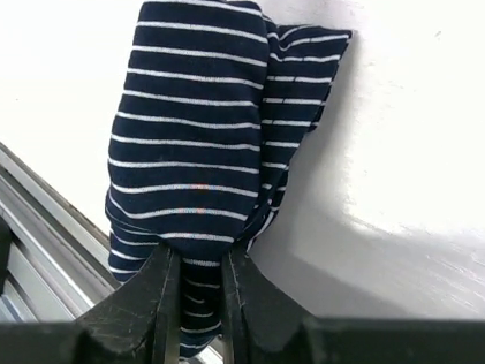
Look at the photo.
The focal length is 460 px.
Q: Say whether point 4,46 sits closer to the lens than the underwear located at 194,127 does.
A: no
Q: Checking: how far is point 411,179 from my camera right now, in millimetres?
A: 131mm
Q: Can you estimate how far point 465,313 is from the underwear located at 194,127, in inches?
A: 3.4in
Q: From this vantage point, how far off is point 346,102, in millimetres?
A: 144mm
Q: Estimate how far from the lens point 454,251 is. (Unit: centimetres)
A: 12.4cm
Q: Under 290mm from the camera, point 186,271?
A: yes
